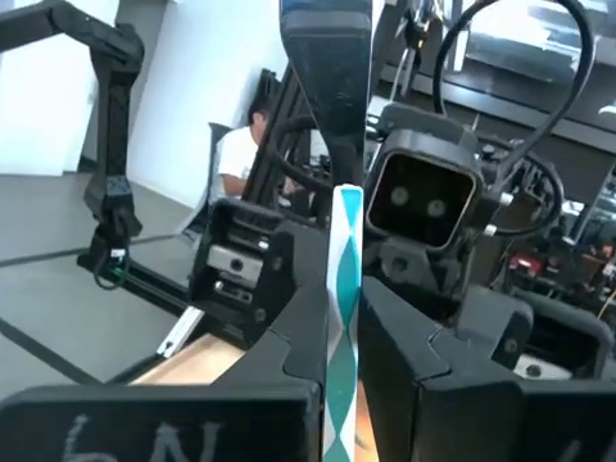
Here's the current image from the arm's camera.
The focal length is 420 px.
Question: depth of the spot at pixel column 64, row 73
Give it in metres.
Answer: It's roughly 3.815 metres from the lens.

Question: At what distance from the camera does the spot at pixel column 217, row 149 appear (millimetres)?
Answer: The depth is 2449 millimetres.

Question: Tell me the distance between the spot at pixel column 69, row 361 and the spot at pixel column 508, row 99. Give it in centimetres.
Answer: About 436.5 centimetres apart.

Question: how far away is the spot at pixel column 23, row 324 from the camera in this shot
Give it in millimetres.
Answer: It's about 1916 millimetres away.

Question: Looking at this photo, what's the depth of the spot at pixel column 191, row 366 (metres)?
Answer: Close to 0.587 metres.

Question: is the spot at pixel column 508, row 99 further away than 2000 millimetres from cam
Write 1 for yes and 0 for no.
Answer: 1

